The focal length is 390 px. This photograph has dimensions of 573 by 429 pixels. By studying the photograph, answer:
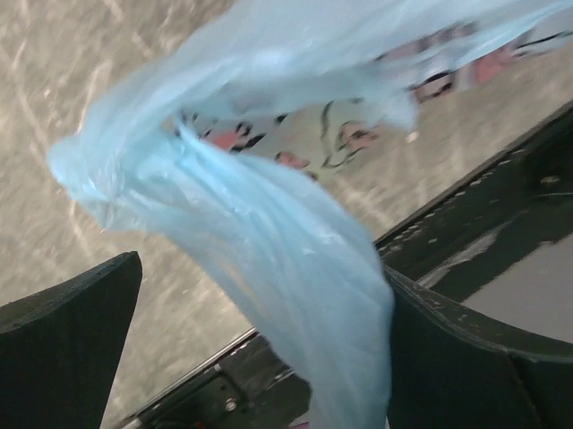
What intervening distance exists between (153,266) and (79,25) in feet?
0.80

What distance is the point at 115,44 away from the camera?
35.6 cm

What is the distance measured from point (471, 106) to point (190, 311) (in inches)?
14.78

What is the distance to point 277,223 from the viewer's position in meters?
0.12

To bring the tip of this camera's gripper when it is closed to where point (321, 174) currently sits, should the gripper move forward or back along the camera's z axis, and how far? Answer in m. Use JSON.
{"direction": "forward", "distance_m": 0.253}

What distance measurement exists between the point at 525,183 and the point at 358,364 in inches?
16.56

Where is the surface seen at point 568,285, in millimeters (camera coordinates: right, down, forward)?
(340, 86, 481)

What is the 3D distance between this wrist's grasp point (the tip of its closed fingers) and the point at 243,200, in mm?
39

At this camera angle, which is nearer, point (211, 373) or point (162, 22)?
point (162, 22)

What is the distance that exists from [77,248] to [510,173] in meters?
0.47

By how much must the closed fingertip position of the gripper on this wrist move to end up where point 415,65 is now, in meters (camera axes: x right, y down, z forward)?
(0.065, -0.076, 0.003)

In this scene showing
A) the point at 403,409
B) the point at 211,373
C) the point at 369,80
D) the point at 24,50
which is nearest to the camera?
the point at 403,409

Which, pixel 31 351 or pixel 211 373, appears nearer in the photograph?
pixel 31 351

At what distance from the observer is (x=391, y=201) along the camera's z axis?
1.410 ft

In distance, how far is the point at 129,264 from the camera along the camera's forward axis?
133mm

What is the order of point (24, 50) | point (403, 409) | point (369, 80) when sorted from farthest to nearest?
point (24, 50) > point (369, 80) > point (403, 409)

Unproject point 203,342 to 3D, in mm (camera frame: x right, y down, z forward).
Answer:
(-94, 146, 433)

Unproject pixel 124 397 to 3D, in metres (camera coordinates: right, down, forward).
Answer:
(-0.187, 0.212, 0.432)

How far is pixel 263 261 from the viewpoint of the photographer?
11.6cm

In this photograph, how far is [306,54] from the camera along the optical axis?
128mm

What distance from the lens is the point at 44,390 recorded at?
8.2cm

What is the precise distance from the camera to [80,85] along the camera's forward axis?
0.36 metres

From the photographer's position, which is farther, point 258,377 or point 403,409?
point 258,377

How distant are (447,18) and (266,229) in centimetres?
9.4

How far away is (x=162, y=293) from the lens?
413mm

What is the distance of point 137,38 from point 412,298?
0.36m

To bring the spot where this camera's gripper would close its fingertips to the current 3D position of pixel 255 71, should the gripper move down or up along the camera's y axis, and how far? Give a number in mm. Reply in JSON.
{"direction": "up", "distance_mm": 67}
